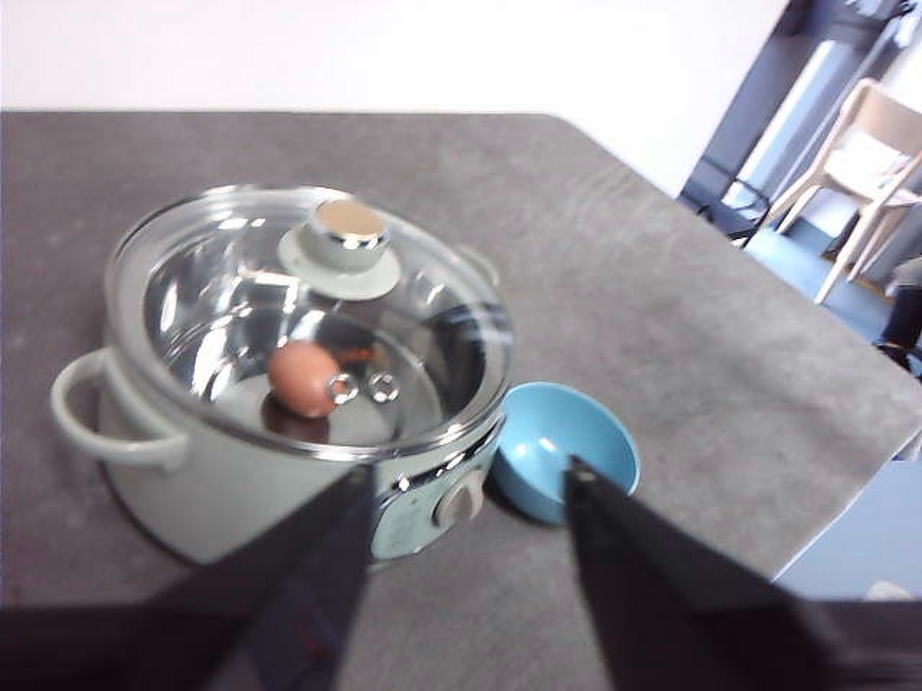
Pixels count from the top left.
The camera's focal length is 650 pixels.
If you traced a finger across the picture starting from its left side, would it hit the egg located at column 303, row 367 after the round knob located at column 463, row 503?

no

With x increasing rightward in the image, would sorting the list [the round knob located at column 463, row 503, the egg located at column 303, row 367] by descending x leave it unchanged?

yes

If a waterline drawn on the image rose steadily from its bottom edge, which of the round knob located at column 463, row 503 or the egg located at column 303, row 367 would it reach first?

the round knob

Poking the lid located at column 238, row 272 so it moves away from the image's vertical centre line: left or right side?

right

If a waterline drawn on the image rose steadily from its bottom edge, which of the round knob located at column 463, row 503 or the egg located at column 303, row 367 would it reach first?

the round knob

